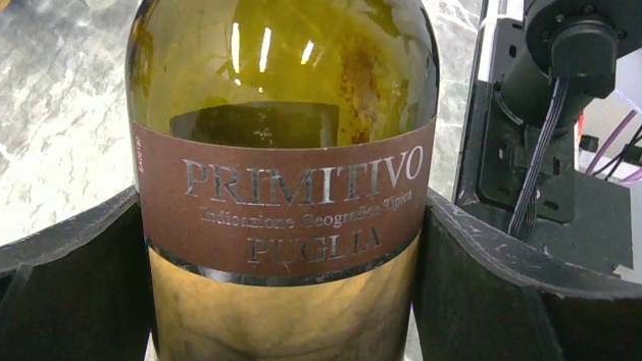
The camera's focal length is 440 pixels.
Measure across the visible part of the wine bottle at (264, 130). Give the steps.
Real size ~ 6.3 cm
Opposite edges: (132, 130), (433, 130)
Size in the image = 433 - 132 = 301 px
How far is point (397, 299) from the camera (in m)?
0.103
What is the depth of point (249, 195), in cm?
7.9
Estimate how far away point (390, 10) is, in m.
0.087
